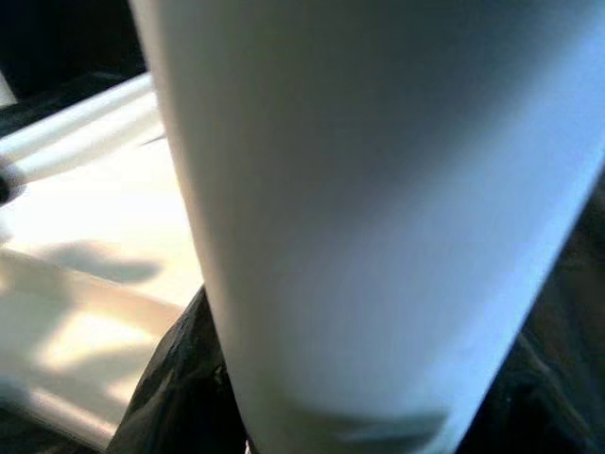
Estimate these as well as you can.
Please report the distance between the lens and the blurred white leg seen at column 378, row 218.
51 millimeters

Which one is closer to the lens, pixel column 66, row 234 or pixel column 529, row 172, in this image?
Pixel column 529, row 172

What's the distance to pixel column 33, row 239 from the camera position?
252 millimeters

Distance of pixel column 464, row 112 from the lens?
46 millimeters

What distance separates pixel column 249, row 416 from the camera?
65 millimeters

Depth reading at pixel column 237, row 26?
47 millimeters

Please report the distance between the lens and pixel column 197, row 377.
61 millimeters

